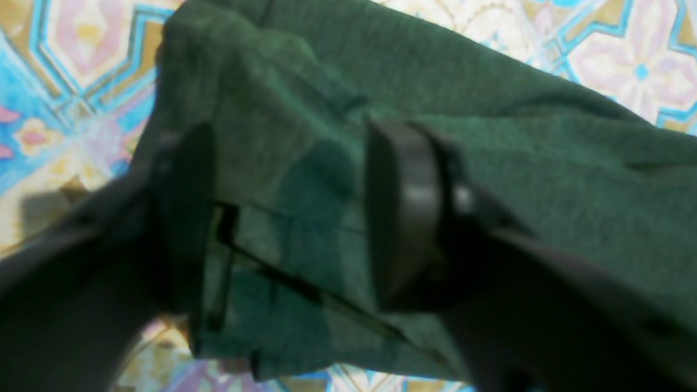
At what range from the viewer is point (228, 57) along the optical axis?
14.8 cm

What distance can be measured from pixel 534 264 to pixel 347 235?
0.098 meters

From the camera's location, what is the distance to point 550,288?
0.228 ft

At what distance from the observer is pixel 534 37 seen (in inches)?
8.40

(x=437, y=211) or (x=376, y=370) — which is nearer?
(x=437, y=211)

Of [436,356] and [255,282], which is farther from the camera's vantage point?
[436,356]

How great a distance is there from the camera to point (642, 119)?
0.750 feet

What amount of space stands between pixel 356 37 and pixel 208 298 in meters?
0.112

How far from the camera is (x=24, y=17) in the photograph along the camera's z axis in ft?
0.474

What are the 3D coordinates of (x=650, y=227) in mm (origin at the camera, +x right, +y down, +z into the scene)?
(135, 14, 219)

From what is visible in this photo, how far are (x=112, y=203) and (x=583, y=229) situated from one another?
0.196 meters

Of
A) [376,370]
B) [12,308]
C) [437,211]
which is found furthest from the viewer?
[376,370]

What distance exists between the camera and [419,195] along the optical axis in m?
0.084

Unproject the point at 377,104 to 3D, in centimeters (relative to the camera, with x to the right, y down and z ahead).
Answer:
(1.0, -3.4, 17.0)

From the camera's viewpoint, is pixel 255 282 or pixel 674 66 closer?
pixel 255 282

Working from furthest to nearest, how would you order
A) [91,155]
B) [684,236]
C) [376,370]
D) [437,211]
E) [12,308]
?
[684,236], [376,370], [91,155], [437,211], [12,308]

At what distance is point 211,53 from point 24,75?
67 mm

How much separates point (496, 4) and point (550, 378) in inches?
7.04

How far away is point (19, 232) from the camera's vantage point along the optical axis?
14.9 centimetres

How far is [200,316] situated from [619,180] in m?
0.183

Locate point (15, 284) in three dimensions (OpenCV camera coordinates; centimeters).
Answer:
(-4.7, 1.3, 6.0)

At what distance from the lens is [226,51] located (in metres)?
0.148

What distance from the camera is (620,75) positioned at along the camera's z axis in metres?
0.231
